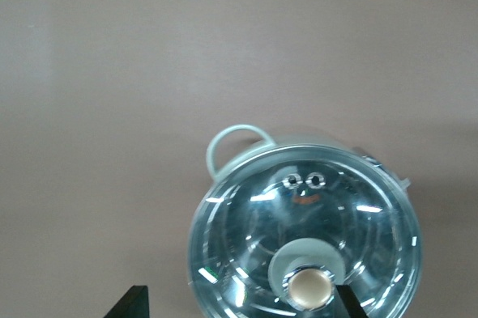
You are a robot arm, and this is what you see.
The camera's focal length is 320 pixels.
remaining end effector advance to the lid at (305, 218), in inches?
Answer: Counting only the direction the gripper points, the lid is ahead of the jaw tips by 9 inches.
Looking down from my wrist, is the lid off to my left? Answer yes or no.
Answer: No
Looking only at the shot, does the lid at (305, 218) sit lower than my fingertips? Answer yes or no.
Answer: No.
